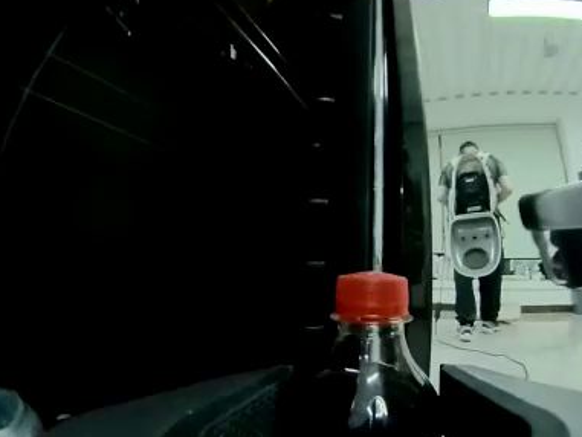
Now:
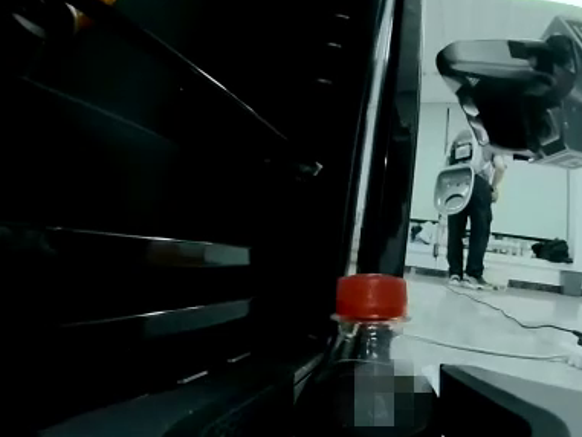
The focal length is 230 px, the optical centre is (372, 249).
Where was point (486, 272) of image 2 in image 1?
[501, 310]
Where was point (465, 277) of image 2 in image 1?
[482, 322]
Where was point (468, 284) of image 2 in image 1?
[485, 329]
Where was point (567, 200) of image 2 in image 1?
hidden
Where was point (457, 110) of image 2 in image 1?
[450, 136]
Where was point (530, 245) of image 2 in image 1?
[538, 265]
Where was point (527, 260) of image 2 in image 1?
[537, 283]
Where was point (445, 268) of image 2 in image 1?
[456, 301]
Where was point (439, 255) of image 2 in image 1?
[448, 289]
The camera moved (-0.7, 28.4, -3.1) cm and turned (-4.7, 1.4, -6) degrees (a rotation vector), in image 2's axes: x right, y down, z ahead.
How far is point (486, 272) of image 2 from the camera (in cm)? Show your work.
In image 1: (501, 310)
Lens distortion: too large to triangulate
Depth ≈ 201.7 cm
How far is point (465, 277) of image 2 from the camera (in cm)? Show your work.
In image 1: (482, 322)
Lens distortion: too large to triangulate
Depth ≈ 199.4 cm
